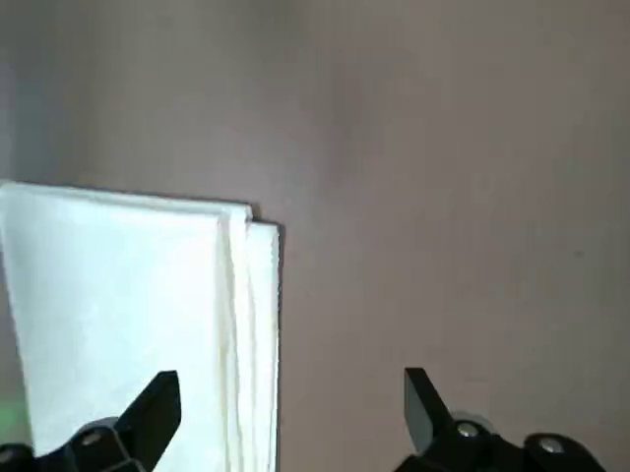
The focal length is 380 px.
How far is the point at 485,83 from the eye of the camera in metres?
0.220

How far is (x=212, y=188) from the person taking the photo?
12.52 inches

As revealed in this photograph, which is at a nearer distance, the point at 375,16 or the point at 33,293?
the point at 375,16

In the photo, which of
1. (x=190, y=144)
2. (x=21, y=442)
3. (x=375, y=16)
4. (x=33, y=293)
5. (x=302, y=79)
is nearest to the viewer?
(x=375, y=16)

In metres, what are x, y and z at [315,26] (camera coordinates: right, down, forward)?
(-0.001, -0.143, 0.255)

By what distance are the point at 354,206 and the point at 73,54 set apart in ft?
1.017

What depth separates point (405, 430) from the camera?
0.290 m

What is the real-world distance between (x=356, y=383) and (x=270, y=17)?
0.920 feet

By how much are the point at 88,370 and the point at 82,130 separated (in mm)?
282

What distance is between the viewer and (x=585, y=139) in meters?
0.206

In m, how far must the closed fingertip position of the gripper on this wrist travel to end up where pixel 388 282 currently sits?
0.132

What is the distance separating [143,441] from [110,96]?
0.334m

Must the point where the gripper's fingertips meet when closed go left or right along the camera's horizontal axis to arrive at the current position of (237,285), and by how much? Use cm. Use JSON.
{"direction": "left", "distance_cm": 5.9}

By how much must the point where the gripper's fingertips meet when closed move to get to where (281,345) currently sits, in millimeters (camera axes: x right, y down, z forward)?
(-21, 37, 168)

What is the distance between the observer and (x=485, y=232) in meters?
0.237

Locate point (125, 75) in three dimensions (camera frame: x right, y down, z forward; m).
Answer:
(-0.169, -0.144, 0.335)

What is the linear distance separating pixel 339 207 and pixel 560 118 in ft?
0.468

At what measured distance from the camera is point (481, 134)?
226 millimetres

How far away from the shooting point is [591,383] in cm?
22.9

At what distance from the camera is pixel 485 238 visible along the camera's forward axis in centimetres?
23.7

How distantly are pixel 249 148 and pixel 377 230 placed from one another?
11.8cm

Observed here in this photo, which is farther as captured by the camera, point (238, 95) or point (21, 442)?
point (21, 442)

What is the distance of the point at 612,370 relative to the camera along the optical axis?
22.3 centimetres

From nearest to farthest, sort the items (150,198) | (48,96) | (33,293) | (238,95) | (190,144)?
(238,95) < (190,144) < (150,198) < (48,96) < (33,293)

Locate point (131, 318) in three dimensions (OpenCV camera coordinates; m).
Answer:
(-0.194, 0.084, 0.398)

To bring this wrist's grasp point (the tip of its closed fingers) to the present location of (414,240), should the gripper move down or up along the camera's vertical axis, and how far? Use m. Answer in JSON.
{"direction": "up", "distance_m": 0.053}

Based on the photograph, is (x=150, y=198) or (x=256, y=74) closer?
(x=256, y=74)
